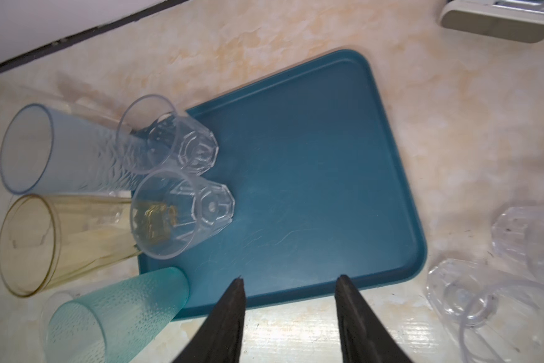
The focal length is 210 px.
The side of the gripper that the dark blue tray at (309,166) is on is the right.
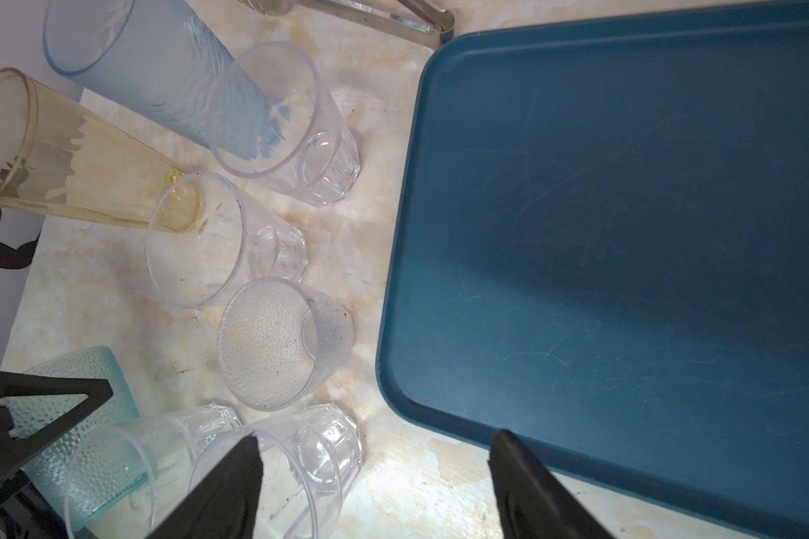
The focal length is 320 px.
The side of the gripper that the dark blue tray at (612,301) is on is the right.
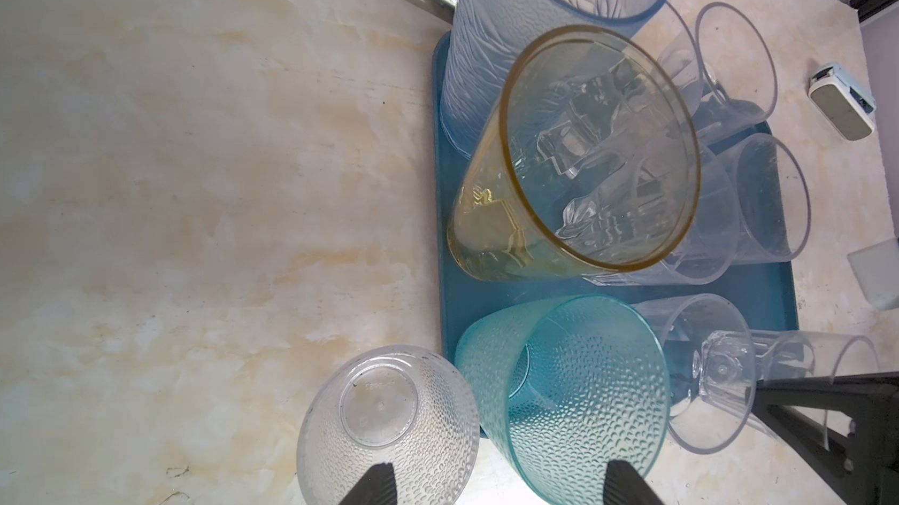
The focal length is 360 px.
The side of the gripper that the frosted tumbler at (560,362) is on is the right.
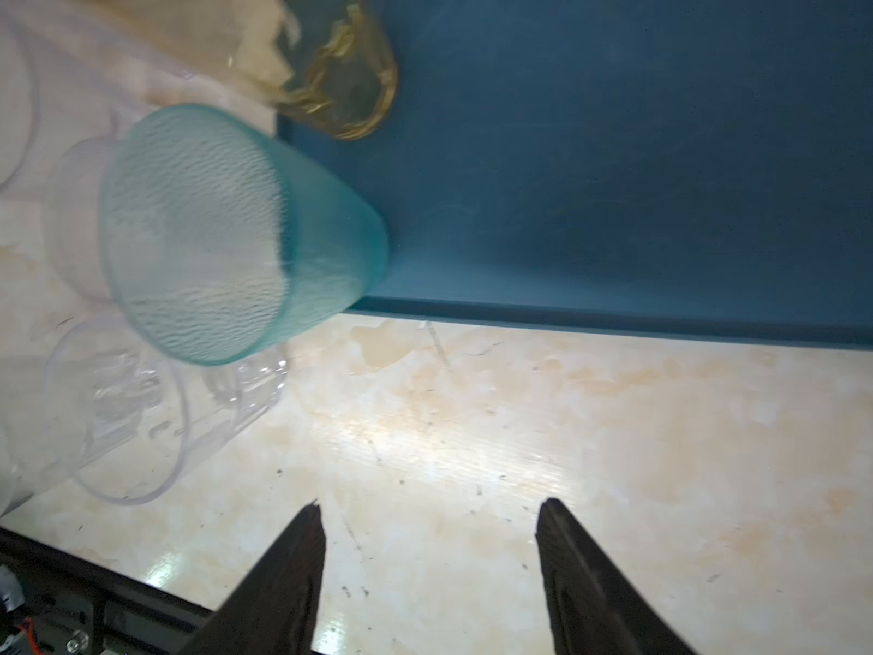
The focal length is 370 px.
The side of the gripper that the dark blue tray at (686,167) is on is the right.
